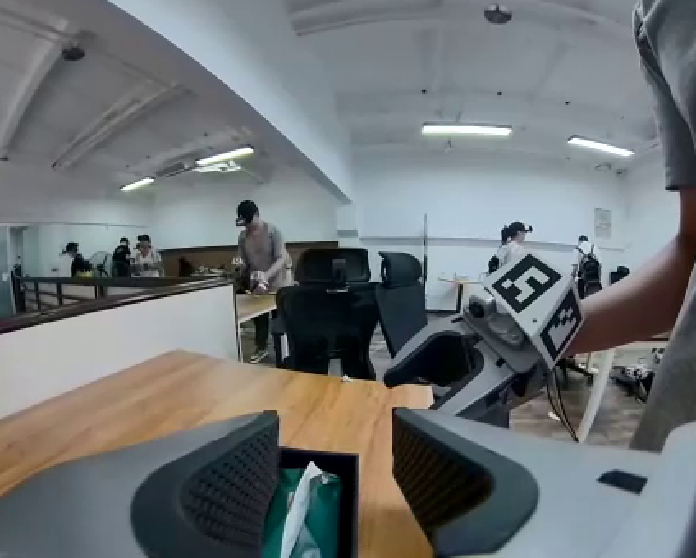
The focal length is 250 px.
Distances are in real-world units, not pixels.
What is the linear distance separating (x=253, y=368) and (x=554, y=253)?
5278 millimetres

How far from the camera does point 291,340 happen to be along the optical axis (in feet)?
3.806

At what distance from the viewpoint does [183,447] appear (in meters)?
0.059

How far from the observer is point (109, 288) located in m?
1.645

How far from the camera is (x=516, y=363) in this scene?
188mm

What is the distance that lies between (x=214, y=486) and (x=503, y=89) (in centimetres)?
428.1

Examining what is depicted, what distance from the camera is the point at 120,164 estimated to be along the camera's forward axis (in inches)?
154.51

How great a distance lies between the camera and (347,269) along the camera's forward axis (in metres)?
1.069

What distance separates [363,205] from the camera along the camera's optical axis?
4.439 meters

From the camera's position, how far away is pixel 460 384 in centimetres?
20.4

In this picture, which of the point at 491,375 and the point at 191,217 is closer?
the point at 491,375

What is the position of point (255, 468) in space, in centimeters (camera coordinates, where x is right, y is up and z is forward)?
(-3.5, -7.3, 7.7)

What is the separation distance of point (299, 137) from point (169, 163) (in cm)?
414.2

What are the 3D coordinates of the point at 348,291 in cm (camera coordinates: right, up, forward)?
(0.4, -5.4, 108.2)

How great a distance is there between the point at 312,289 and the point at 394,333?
1.328ft

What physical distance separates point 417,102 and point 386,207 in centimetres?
180.3

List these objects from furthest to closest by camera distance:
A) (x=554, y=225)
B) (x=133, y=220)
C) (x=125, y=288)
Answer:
1. (x=133, y=220)
2. (x=554, y=225)
3. (x=125, y=288)

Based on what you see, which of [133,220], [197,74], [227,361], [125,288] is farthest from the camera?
[133,220]

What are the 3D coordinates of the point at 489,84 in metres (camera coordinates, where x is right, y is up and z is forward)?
(1.908, 2.583, 2.593)

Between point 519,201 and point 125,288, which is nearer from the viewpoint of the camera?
point 125,288

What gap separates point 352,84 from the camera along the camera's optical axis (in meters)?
2.858

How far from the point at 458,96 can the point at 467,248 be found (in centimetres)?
246.2

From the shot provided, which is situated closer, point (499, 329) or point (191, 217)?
point (499, 329)
